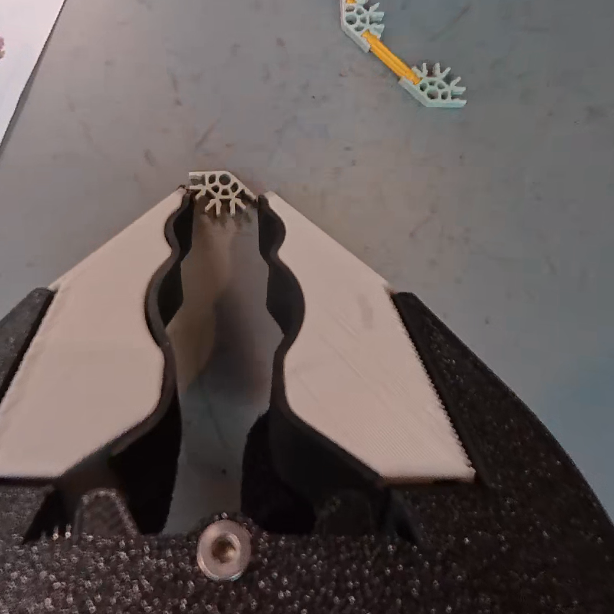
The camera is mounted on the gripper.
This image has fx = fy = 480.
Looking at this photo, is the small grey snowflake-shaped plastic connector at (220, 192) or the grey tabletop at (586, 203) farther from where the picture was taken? The grey tabletop.
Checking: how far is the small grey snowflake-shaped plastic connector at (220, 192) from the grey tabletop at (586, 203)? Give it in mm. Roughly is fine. 124 mm.
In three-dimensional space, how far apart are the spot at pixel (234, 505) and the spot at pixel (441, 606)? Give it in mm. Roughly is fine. 102 mm.
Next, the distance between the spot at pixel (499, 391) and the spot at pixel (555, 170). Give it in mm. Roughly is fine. 121 mm.
